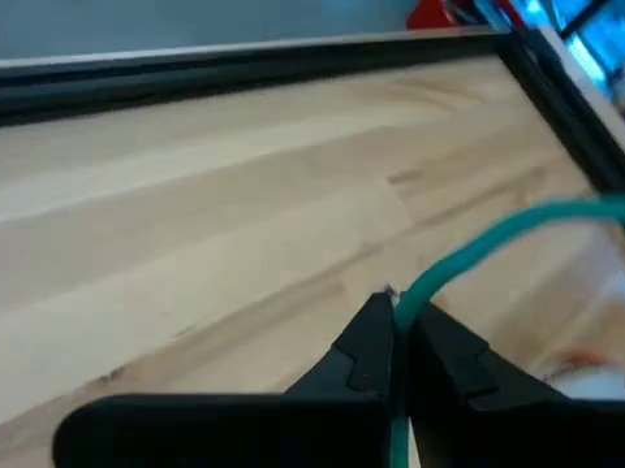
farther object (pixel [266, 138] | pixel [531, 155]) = Pixel [531, 155]
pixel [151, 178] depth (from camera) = 0.252 m
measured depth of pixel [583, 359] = 0.325 m
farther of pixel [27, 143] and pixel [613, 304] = Pixel [613, 304]
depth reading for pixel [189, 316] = 0.227 m
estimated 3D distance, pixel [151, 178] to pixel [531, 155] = 0.369 m
